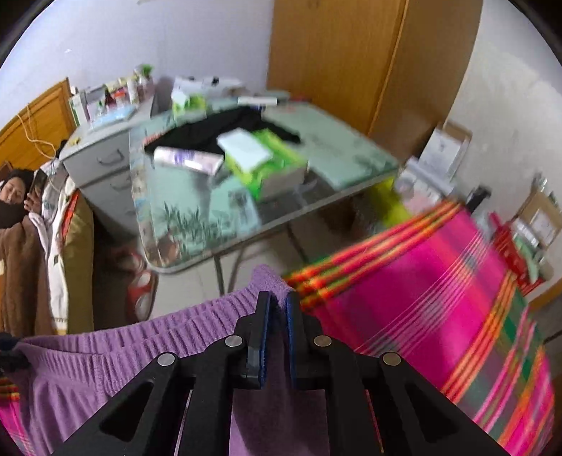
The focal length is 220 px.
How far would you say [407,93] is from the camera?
21.97 inches

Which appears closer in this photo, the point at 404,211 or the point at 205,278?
the point at 404,211

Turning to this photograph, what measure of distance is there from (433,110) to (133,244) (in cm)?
151.7

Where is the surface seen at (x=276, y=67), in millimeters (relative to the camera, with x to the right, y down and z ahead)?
(-24, -871, 967)

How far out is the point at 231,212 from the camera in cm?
34.9

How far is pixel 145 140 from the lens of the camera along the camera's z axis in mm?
488

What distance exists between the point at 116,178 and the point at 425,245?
96.1cm

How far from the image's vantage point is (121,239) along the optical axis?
2.981ft

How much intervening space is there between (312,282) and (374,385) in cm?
9.9

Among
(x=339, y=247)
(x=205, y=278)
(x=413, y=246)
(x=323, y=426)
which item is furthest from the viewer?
(x=339, y=247)

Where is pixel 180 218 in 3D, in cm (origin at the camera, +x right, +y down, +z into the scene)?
(-16.3, -1.7, 33.4)

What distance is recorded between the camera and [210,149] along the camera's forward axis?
43.5cm

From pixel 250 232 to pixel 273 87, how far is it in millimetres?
1090

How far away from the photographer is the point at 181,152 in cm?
40.8

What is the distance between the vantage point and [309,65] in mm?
741

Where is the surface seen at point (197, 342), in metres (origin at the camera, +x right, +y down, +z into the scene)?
(-0.048, 0.065, 0.107)

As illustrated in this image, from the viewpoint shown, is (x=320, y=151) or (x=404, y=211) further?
(x=404, y=211)

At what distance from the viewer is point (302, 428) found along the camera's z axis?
0.078 m

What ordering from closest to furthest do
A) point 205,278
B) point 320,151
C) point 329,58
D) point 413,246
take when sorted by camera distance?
point 413,246, point 320,151, point 329,58, point 205,278

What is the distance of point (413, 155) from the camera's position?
87.2 centimetres

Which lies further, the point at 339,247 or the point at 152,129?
the point at 339,247

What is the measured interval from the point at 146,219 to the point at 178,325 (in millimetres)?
281

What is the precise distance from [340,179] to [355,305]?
0.328 m
